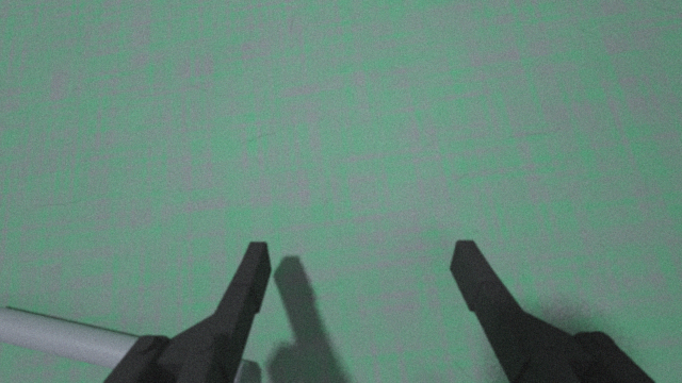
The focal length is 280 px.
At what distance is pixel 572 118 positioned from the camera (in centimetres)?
12.4

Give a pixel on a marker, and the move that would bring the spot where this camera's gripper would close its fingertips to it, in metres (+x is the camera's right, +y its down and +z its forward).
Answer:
[72,339], offset (-0.116, 0.034, 0.001)

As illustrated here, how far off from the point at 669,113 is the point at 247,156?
0.623 feet

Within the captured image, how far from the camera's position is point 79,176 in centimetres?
13.9

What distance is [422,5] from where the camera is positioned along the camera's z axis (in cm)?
14.2

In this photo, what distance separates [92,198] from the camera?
13.6 cm

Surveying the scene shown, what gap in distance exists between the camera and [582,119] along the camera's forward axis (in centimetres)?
12.3

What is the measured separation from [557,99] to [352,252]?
117mm

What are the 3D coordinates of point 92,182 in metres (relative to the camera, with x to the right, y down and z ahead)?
(-0.124, -0.004, 0.137)

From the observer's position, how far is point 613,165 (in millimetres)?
118

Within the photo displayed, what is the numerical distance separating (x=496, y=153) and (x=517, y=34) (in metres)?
0.06

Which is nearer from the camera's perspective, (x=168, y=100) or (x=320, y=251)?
(x=320, y=251)

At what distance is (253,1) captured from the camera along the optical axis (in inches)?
5.96

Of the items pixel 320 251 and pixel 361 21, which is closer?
pixel 320 251

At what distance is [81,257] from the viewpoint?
130 millimetres

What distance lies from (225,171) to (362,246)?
74 millimetres

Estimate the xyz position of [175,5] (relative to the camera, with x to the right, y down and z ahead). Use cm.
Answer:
(-9.3, -10.5, 15.5)
